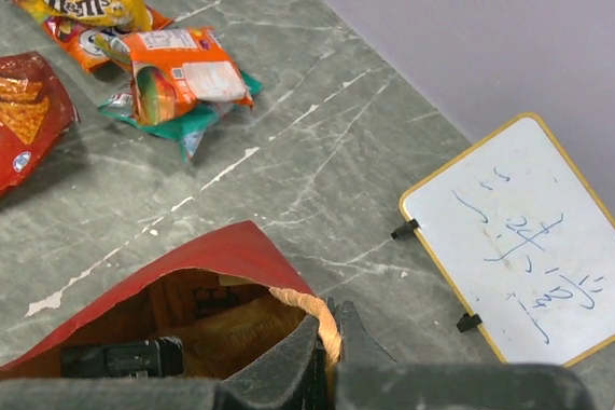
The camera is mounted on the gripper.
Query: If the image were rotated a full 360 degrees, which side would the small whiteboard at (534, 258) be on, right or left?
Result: right
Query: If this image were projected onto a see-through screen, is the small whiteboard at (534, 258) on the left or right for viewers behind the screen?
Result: left
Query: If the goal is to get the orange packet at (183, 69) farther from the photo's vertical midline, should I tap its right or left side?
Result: right
